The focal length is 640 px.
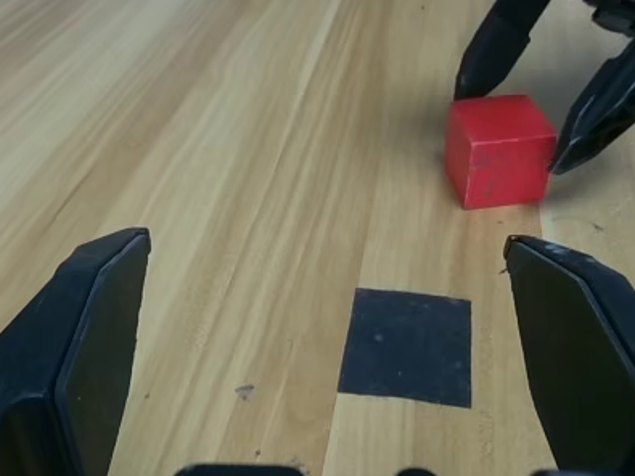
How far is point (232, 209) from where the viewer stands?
332 millimetres

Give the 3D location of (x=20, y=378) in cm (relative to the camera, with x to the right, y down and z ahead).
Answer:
(-3.6, 1.7, 7.5)

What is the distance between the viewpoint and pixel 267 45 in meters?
0.49

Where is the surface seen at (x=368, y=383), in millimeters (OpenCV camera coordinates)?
(19, 55, 242)

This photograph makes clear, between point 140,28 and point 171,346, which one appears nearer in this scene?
point 171,346

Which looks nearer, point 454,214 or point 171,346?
point 171,346

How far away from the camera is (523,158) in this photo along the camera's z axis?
30.1 centimetres

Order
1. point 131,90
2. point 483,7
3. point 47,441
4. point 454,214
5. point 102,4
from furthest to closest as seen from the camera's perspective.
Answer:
point 102,4, point 483,7, point 131,90, point 454,214, point 47,441

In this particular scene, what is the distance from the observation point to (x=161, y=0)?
1.908ft

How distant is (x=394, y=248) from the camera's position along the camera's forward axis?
0.30 meters

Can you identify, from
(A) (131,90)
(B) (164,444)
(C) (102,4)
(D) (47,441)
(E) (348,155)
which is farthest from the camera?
(C) (102,4)

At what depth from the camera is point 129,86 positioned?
45.2 centimetres

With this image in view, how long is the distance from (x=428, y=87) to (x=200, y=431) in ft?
0.90

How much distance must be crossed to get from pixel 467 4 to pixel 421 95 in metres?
0.16

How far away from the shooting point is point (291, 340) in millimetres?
261

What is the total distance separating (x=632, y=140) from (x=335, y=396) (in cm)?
23.0

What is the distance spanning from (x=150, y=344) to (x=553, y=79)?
30.4cm

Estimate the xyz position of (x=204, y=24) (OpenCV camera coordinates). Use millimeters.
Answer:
(-96, -181, 528)

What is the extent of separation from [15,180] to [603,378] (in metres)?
0.36

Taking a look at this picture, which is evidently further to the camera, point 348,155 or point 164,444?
point 348,155

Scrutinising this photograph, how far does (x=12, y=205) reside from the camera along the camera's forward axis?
349 millimetres

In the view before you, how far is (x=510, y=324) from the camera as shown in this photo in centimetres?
26.0

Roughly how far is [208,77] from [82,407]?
0.40 m
